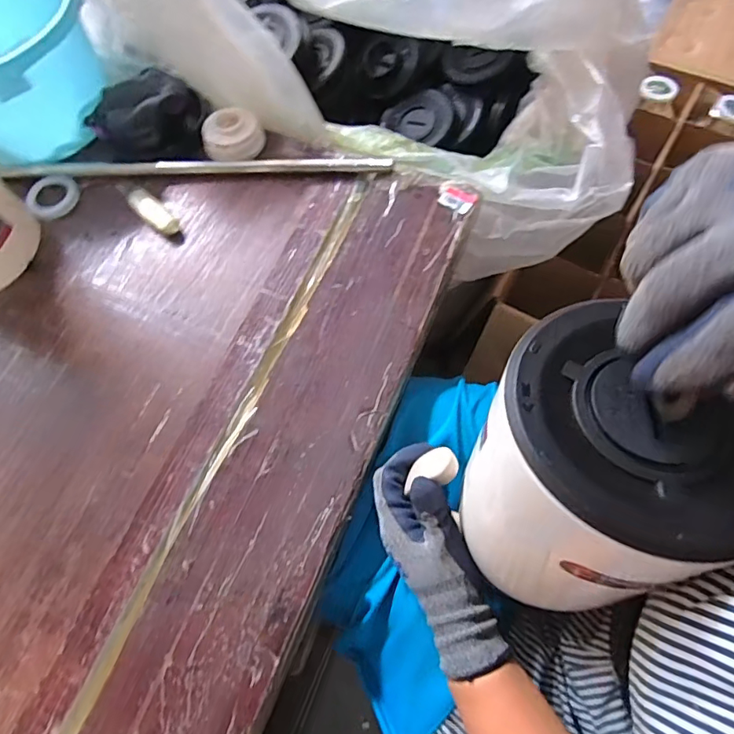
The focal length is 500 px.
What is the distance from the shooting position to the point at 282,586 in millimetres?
397

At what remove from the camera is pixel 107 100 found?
56.4cm

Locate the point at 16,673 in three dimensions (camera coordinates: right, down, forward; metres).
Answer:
(-0.267, 0.234, 0.378)

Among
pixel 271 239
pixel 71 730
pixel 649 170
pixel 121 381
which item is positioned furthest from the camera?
pixel 649 170

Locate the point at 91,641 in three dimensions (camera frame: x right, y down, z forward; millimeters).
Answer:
(-213, 212, 384)

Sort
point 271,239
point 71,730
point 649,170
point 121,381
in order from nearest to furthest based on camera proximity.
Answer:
point 71,730, point 121,381, point 271,239, point 649,170

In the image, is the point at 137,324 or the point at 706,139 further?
the point at 706,139

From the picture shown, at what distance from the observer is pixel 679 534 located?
205mm

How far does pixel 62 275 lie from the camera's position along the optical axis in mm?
538

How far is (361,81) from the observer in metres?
0.88

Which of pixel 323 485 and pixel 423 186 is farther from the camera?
pixel 423 186

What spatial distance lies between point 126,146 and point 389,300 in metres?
0.36

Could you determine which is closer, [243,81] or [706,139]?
[243,81]

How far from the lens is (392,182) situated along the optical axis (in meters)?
0.57

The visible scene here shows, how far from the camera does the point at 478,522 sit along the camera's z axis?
36.8cm

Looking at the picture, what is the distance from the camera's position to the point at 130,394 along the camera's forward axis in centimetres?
47.3

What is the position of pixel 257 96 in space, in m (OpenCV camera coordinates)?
(-0.128, -0.315, 0.581)

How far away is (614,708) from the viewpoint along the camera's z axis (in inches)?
13.25

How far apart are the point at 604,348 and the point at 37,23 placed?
2.547 ft

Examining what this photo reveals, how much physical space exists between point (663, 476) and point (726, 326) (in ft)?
0.24

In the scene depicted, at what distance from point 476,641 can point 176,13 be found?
2.084 feet

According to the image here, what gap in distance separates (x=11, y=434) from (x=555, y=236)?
0.61 meters

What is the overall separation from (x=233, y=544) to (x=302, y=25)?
75.2 centimetres
